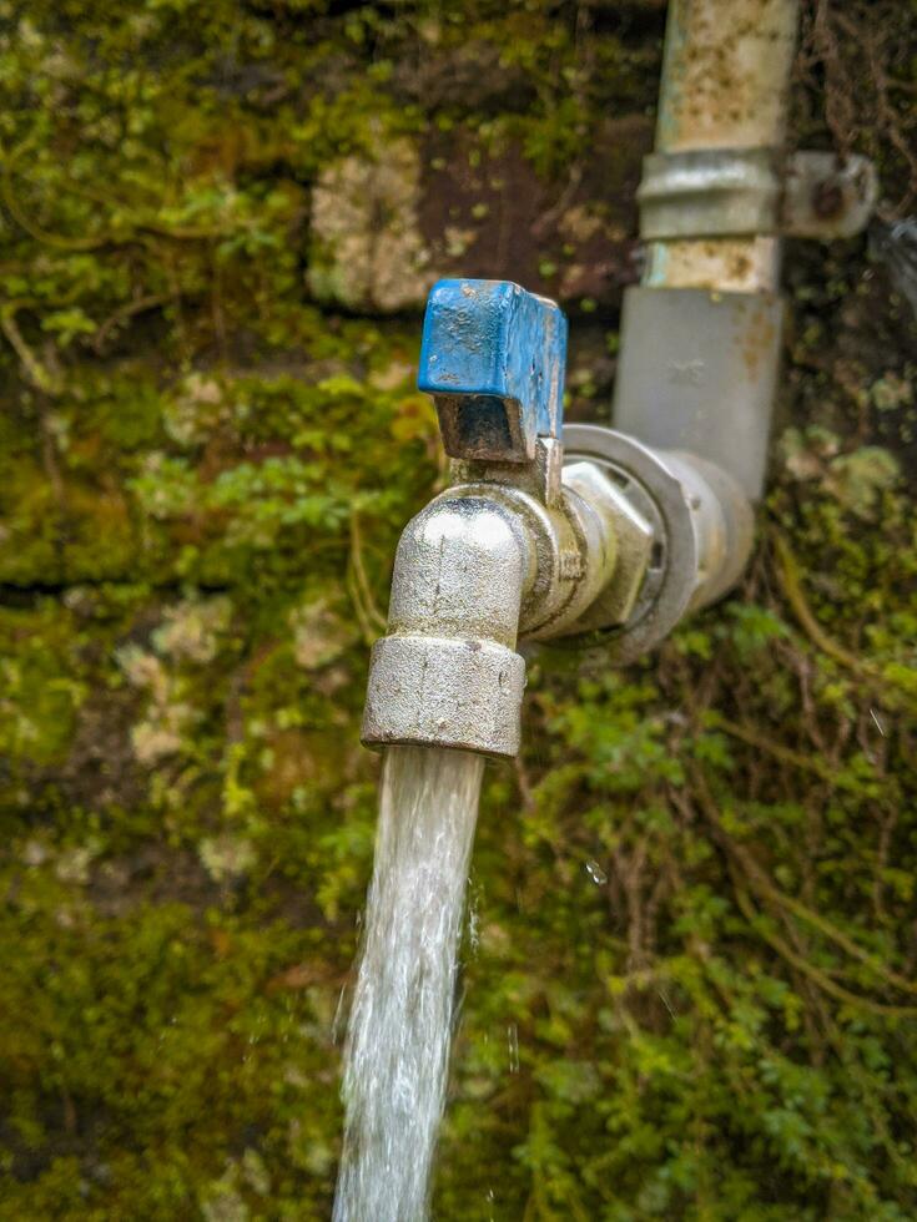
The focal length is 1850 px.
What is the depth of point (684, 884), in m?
0.405
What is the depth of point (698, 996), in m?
0.393
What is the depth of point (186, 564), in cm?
43.3
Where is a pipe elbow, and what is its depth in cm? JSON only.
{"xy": [454, 631], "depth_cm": 27.8}
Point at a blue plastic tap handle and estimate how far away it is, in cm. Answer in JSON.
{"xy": [493, 368], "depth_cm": 28.0}
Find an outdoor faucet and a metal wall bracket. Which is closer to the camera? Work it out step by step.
Outdoor faucet: at (534, 530), depth ~ 29.4 cm
Metal wall bracket: at (755, 193), depth ~ 38.5 cm
Depths: 29.4 < 38.5
Closer to the camera: outdoor faucet
